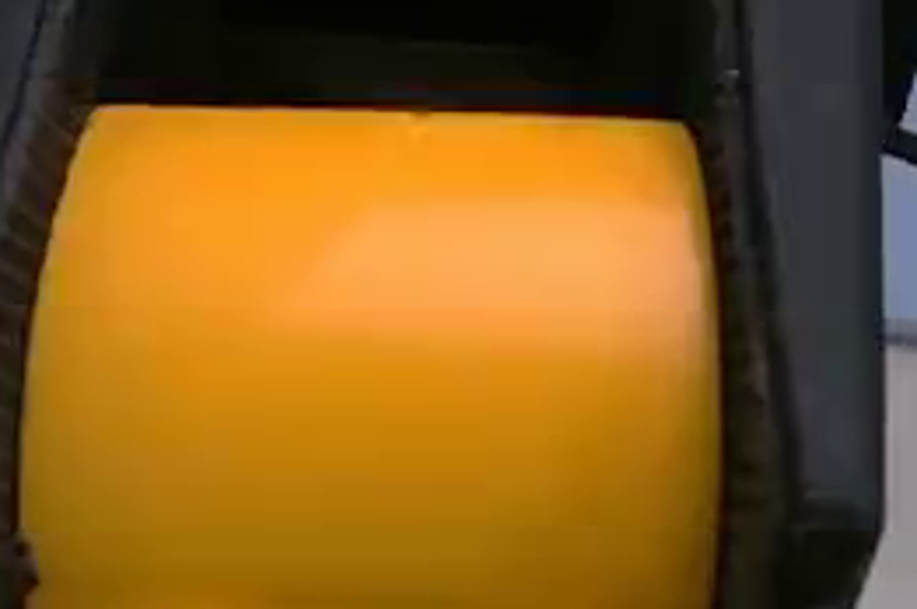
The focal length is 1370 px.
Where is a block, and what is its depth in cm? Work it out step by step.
Pixel: (369, 320)
Endpoints: (36, 572), (712, 572)
Apparent size = 712 − 36 = 676 px
Actual size ≈ 3.2 cm
Depth = focal length × actual size ÷ apparent size = 1370 × 3.2 ÷ 676 = 6.5 cm
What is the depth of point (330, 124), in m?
0.07
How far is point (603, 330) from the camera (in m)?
0.06
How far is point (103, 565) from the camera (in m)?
0.07
